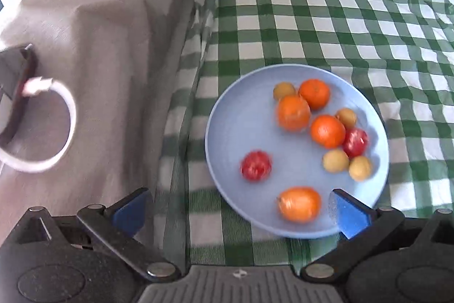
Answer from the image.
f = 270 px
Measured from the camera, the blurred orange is 232 mm away.
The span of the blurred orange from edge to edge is 41 mm.
